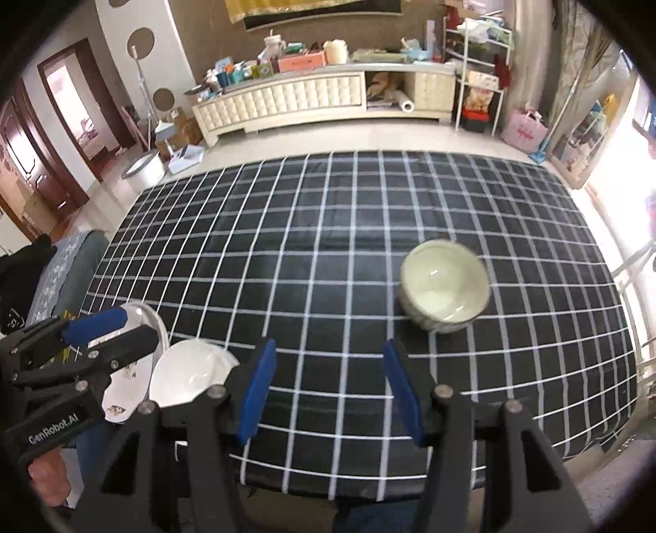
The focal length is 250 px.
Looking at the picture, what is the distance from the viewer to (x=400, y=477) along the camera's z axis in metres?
0.190

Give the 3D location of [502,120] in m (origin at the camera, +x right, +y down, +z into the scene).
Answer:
(1.173, -1.067, 1.136)

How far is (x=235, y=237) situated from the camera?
0.386 meters

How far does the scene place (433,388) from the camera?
0.076 meters

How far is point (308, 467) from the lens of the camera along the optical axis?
208 millimetres

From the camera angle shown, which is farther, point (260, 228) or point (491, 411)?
point (260, 228)

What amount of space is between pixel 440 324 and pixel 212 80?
1777 mm

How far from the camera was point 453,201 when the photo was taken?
0.371 meters

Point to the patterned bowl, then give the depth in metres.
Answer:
(445, 289), 0.286 metres

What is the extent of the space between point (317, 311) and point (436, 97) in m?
1.622

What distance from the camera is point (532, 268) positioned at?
289mm

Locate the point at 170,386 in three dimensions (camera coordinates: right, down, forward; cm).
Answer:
(-17.4, 11.9, 21.6)

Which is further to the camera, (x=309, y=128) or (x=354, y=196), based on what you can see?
(x=309, y=128)

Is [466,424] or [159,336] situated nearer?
[466,424]

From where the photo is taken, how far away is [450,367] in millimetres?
246

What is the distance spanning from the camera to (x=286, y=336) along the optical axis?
0.291m

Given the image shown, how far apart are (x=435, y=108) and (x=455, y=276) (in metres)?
1.554

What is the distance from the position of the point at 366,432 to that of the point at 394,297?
162 mm
